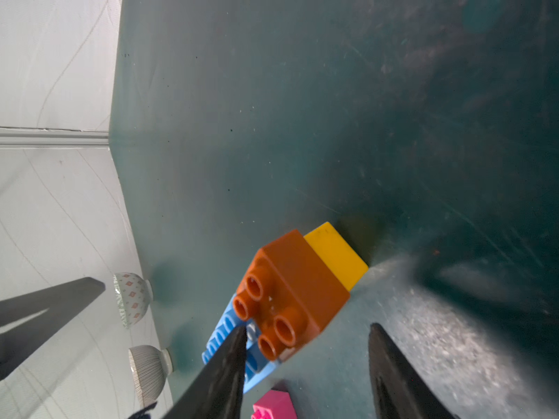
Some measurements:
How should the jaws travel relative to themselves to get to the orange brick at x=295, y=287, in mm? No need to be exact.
2 millimeters to the left; 28 millimeters up; 1 millimeter back
